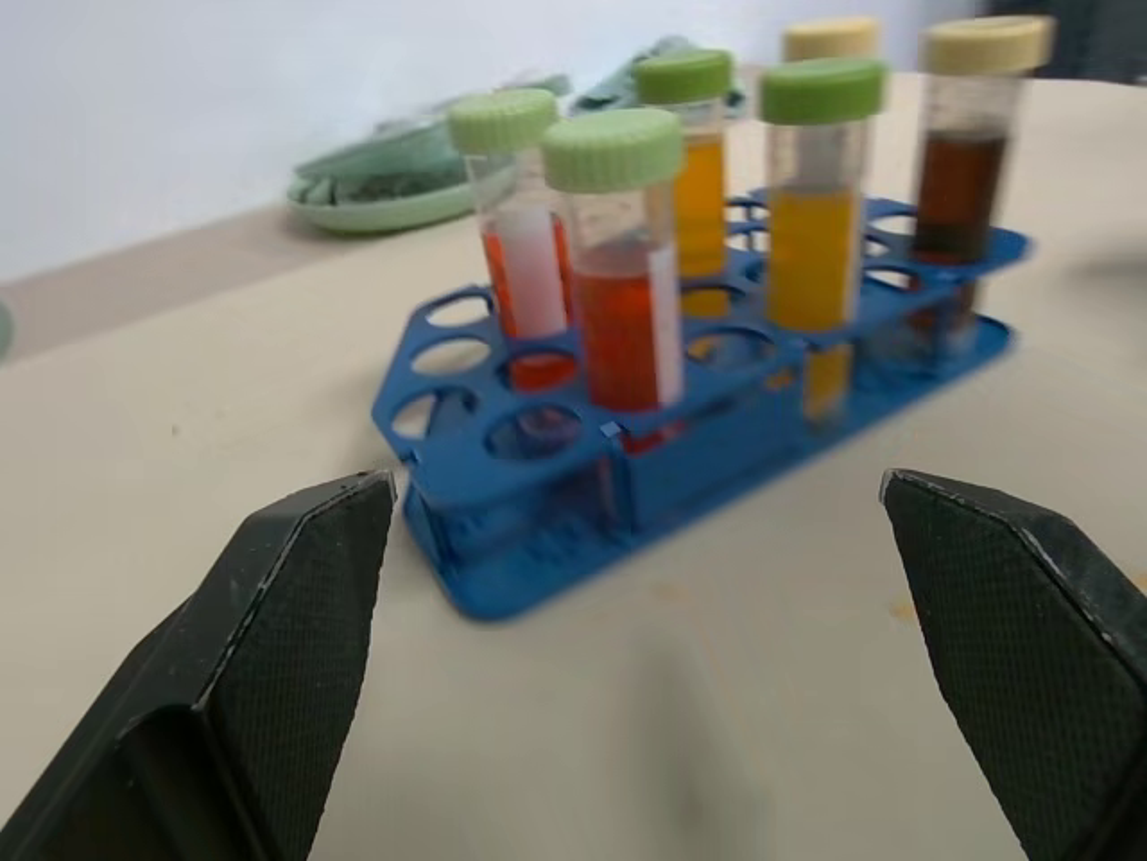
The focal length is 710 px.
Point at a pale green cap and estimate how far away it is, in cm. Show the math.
Pixel: (495, 124)
Edges: (450, 133), (555, 111)
Size in pixels = √((555 - 450)² + (133 - 111)²) = 107 px
Physical size ≈ 3.3 cm
Depth = focal length · physical size / size in pixels = 710 · 3.3 / 107 = 21.9 cm
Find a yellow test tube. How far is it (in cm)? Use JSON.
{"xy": [818, 103], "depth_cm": 18.6}
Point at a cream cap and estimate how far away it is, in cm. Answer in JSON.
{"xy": [1009, 43], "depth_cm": 20.9}
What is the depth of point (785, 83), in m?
0.189
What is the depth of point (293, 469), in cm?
27.2
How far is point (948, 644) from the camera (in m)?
0.085
